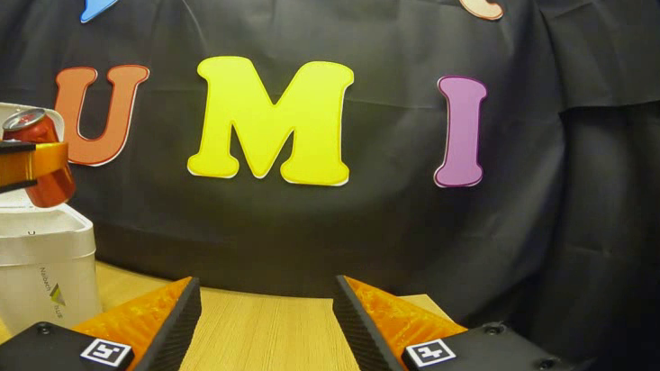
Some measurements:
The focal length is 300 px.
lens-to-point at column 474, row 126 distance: 67.9 centimetres
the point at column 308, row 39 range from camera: 62.5 centimetres
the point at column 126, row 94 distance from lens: 57.9 centimetres
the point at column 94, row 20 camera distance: 53.2 centimetres
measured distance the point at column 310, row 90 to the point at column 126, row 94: 48.8 centimetres
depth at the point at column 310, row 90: 63.3 centimetres
